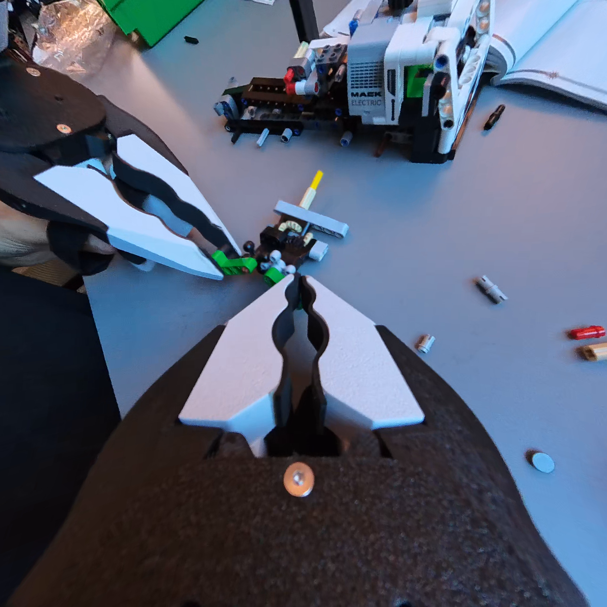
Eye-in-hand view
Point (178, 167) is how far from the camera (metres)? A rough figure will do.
0.17 metres
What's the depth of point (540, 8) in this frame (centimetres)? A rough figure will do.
16 centimetres
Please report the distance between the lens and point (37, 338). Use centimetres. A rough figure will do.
20 centimetres
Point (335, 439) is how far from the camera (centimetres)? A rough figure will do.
14 centimetres
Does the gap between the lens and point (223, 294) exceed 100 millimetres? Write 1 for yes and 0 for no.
1
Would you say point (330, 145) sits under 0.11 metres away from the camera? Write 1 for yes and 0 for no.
0
